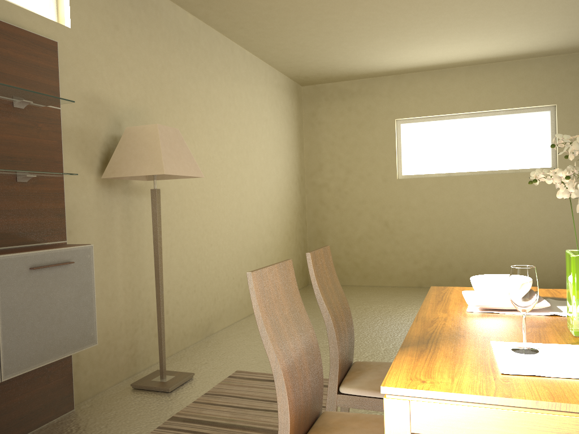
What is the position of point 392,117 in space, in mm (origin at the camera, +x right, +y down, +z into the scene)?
(1449, -1409, 7080)

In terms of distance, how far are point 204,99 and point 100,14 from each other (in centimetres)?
143

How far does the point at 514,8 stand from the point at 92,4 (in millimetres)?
3744

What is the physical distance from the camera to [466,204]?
6777 mm

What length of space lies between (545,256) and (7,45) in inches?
247

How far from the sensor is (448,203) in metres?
6.86

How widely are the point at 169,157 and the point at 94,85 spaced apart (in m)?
0.74

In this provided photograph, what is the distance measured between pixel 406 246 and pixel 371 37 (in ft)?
9.79

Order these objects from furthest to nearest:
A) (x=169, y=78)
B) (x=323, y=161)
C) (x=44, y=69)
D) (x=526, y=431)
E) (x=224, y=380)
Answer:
(x=323, y=161) → (x=169, y=78) → (x=224, y=380) → (x=44, y=69) → (x=526, y=431)

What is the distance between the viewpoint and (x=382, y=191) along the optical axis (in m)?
7.16

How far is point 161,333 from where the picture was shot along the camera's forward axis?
3486mm

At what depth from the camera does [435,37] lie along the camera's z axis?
549 cm

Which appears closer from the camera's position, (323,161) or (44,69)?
(44,69)

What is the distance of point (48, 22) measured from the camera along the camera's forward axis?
3.03 meters

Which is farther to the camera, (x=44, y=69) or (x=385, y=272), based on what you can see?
(x=385, y=272)

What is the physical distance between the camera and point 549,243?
6.44m

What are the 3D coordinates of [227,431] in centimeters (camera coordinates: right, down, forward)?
(-33, 116, 271)

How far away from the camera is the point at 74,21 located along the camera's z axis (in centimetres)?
323

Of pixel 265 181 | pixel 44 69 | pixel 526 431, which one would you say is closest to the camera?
pixel 526 431

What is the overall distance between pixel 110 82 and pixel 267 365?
237 centimetres

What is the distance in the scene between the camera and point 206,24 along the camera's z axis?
4.85 m

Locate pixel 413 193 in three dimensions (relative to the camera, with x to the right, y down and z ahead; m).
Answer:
(1.73, -0.33, 7.01)
